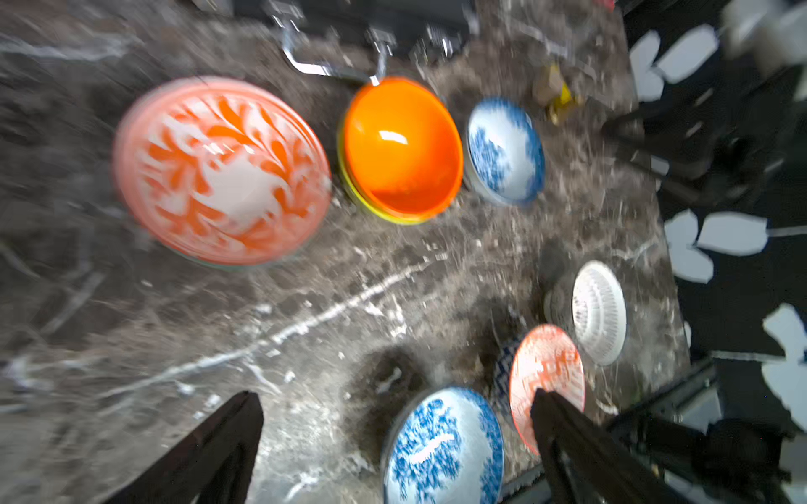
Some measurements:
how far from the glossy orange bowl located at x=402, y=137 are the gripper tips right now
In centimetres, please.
roughly 22.7 centimeters
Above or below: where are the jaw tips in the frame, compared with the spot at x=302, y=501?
above
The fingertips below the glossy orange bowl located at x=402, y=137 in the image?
yes
